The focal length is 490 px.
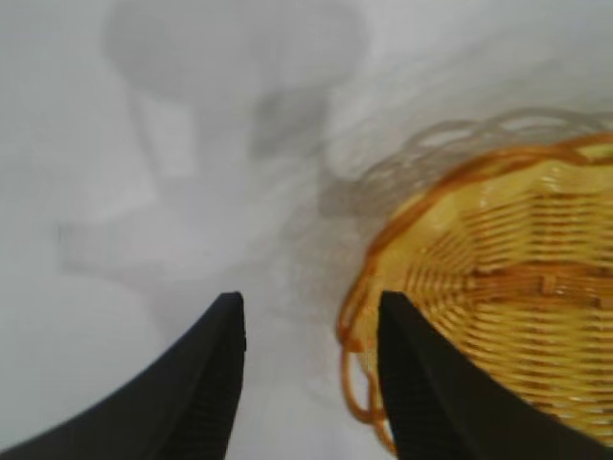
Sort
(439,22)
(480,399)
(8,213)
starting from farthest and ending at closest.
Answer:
(8,213) → (439,22) → (480,399)

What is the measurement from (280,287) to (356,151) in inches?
2.51

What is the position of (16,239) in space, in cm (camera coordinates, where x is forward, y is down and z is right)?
(20.2, 0.9, -12.0)

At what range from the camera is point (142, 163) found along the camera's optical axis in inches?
7.58

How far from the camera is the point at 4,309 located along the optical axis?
209 millimetres

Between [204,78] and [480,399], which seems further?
[204,78]

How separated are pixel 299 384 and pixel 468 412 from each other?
15.2cm

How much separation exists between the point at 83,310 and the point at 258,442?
0.314 feet

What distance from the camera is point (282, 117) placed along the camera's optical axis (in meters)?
0.187

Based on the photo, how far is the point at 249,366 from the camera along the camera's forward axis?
8.42 inches

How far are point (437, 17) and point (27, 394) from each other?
23.0cm

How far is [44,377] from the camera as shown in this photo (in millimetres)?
217

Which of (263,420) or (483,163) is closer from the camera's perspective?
(483,163)

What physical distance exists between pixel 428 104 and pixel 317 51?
0.045 metres

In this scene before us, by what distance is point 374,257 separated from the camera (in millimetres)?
199

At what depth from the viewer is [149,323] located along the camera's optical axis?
0.688 feet

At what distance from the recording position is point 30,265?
20.4 cm

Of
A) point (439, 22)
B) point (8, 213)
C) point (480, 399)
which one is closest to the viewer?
point (480, 399)

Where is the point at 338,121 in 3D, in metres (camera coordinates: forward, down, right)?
(0.187, -0.036, 0.010)

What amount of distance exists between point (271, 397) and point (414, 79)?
145 millimetres

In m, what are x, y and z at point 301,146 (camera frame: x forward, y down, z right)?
(0.189, -0.027, -0.004)

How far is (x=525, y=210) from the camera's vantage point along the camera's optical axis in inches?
7.44

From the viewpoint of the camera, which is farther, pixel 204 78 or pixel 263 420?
pixel 263 420
